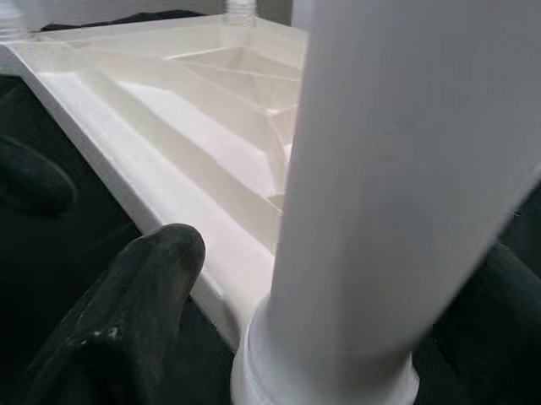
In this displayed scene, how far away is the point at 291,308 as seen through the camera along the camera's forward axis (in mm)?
65

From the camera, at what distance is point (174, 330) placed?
0.068m

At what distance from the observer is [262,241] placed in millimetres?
141

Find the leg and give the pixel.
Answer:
[398, 193]

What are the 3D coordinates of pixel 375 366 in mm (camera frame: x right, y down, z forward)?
(20, 32, 65)

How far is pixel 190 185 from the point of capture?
0.174 meters

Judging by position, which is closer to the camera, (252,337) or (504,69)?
(504,69)

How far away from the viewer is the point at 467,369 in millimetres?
62

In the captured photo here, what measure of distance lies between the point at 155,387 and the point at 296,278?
0.100 feet

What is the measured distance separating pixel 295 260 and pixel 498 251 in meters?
0.041

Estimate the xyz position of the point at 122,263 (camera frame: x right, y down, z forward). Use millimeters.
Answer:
(-29, 13, 68)

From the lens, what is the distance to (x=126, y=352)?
55 mm

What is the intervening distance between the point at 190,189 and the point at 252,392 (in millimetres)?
116

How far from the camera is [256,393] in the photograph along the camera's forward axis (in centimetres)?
7.1

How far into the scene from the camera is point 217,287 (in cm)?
11.5

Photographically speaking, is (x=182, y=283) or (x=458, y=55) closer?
(x=458, y=55)
